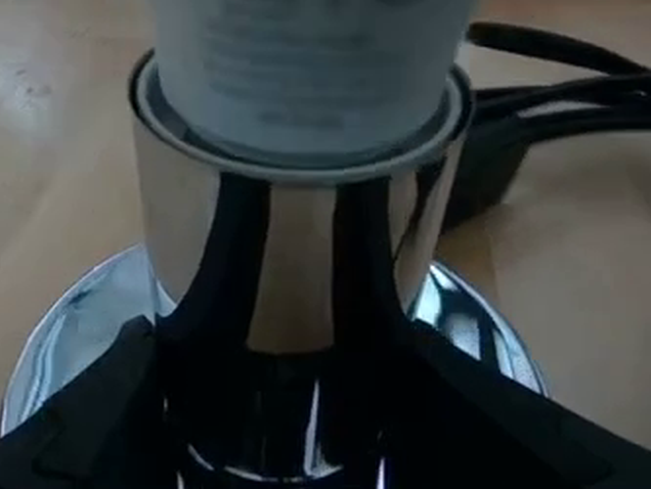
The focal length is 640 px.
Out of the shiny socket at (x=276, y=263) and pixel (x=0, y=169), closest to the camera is the shiny socket at (x=276, y=263).
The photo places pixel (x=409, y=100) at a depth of 2.7 inches.
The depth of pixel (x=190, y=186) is 2.8 inches.
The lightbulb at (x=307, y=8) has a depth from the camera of 2.2 inches.
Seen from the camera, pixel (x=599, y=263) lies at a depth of 6.9 inches.
